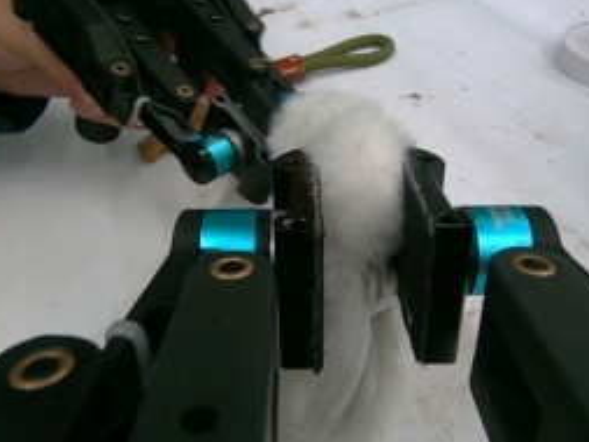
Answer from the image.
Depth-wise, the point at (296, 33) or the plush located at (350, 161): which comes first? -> the plush located at (350, 161)
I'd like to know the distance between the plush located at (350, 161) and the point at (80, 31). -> roughly 5.0 inches
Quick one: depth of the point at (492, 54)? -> roughly 12.5 inches
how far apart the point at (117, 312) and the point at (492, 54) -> roughly 10.6 inches
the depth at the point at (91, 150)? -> roughly 11.9 inches
